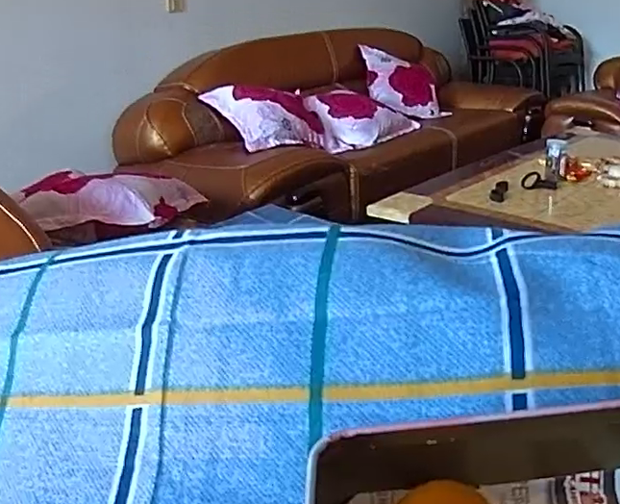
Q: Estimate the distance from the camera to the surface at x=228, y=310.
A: 0.25 m
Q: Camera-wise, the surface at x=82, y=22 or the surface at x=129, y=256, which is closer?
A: The surface at x=129, y=256
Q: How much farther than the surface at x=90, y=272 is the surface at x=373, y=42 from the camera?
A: 2.79 m
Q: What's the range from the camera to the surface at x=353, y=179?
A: 2.07 m
